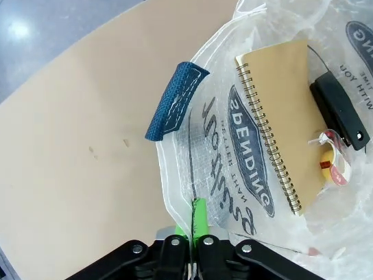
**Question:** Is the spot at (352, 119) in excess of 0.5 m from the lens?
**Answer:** No.

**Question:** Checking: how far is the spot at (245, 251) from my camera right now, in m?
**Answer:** About 0.096 m.

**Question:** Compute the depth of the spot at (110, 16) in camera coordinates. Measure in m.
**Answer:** About 1.274 m.

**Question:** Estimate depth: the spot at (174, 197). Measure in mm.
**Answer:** About 134 mm.

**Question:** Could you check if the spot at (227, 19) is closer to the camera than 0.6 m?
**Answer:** Yes.

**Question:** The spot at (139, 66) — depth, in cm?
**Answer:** About 37.8 cm.

